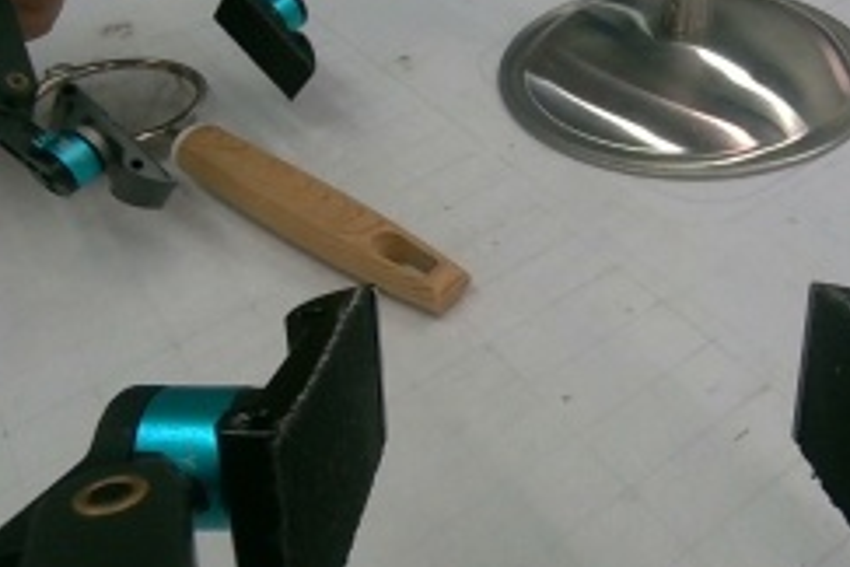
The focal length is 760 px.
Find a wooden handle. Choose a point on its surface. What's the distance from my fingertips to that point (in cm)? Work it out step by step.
Where the fingertips would meet: at (573, 355), depth ~ 11.2 cm
Wooden handle: at (274, 194), depth ~ 23.9 cm
Forward = object depth - fingertip depth = 23.9 - 11.2 = 12.7 cm
Right of the fingertips ~ -8.4 cm
Down from the fingertips ~ -4.3 cm
Straight-line distance = sqrt(forward**2 + right**2 + down**2) = sqrt(12.7**2 + (-8.4)**2 + (-4.3)**2) = 15.8 cm
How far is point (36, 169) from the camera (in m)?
0.222
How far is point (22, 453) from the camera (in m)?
0.200
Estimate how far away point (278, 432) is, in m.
0.069
